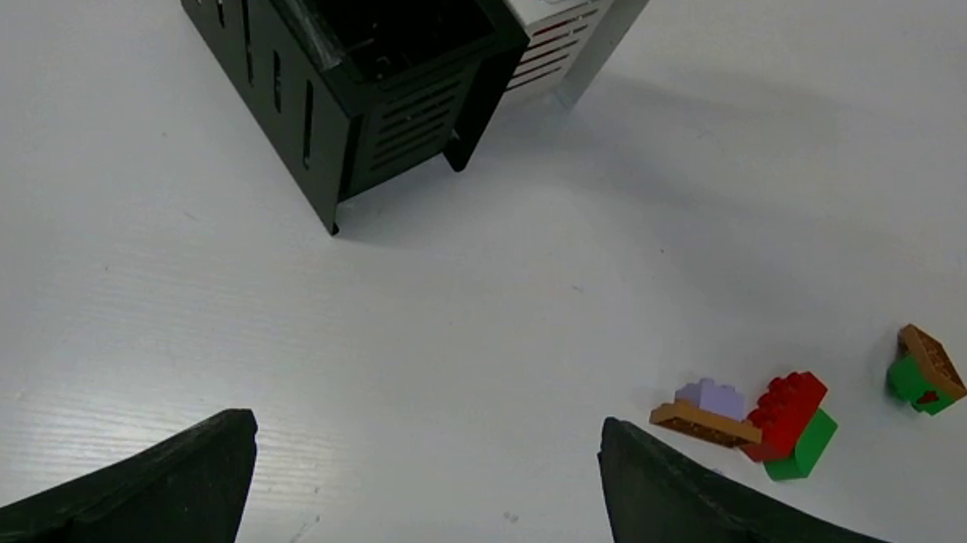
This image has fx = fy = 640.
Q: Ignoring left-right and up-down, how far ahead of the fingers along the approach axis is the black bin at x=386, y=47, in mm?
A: 323 mm
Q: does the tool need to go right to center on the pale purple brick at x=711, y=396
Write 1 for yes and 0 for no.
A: 1
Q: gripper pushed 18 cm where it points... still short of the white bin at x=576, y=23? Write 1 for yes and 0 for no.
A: 1
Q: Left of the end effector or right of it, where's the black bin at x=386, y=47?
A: Left
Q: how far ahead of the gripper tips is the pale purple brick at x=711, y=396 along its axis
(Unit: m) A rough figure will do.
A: 0.16 m
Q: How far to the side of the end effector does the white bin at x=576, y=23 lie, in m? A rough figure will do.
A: Right by 0.08 m
